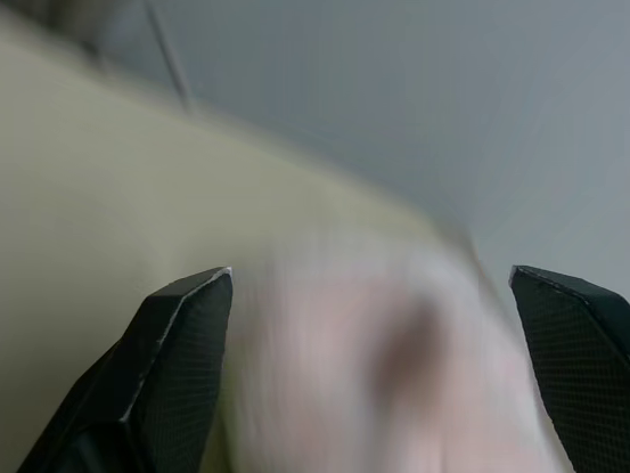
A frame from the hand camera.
[request] Let me know the depth of the surface at (124, 341).
[reply] 2.6 inches
[request] How far do you reckon the surface at (124, 341) is from the surface at (557, 402)?
[reply] 3.0 inches
[request] Tell me whether the surface at (182, 445) is closer to the camera than the surface at (531, 343). Reply YES or NO.
[reply] YES
[request] camera to the surface at (555, 372) distance pls
[reply] 3.2 inches
